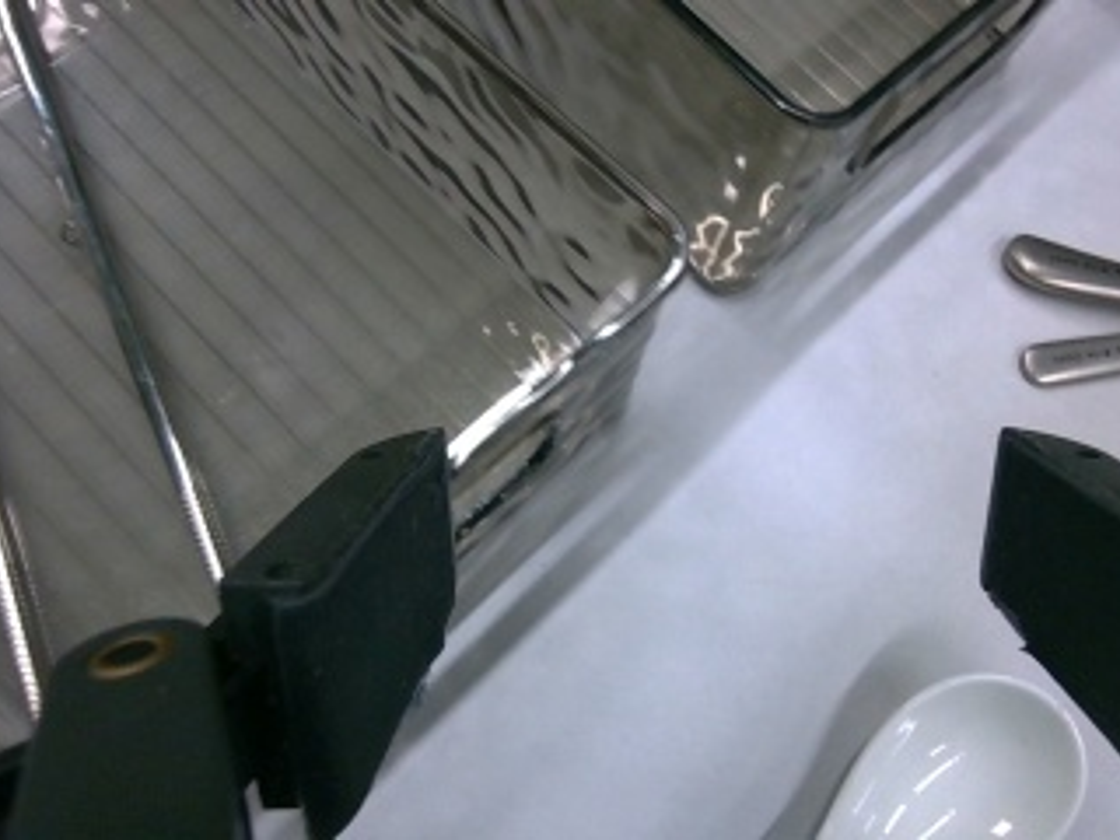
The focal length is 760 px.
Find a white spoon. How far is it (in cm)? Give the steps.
Location: (967, 771)
Edges: (859, 757), (1083, 757)
Span in pixels = 1083 − 859 = 224 px
Physical span ≈ 5.5 cm
Depth = focal length × physical span ÷ span in pixels = 760 × 5.5 ÷ 224 = 18.7 cm
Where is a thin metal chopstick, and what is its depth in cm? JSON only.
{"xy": [162, 432], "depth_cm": 17.9}
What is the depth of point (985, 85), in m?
0.26
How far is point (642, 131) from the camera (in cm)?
18.5
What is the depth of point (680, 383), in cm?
20.7
